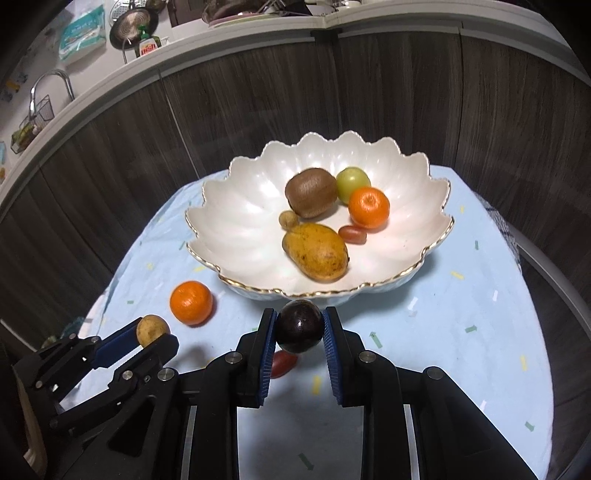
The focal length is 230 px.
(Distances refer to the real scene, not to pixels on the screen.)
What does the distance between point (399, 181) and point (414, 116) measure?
0.25m

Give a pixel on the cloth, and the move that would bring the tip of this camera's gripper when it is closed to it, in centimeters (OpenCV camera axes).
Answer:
(462,314), offset (14.8, 1.8, 3.6)

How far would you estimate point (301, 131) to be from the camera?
571 mm

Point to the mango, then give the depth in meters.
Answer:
[316, 251], 0.198 meters

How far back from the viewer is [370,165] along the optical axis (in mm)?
296

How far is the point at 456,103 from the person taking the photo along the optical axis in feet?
0.86

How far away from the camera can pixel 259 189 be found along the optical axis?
0.32 metres

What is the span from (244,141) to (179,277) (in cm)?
41.4

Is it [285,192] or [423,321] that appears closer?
[423,321]

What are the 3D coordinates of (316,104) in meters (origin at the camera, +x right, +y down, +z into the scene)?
(0.046, -0.419, 0.534)

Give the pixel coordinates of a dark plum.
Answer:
[300,326]

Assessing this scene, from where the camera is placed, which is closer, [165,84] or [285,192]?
[285,192]

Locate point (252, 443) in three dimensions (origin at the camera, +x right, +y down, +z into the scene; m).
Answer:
(-0.036, 0.143, 0.127)

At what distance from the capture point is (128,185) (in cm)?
43.3

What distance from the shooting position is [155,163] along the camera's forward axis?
441mm

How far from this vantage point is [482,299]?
16.7 cm

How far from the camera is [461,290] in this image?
0.18 m

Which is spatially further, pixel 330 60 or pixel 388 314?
pixel 330 60

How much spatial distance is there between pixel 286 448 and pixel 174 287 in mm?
216

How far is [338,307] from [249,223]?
0.16 metres
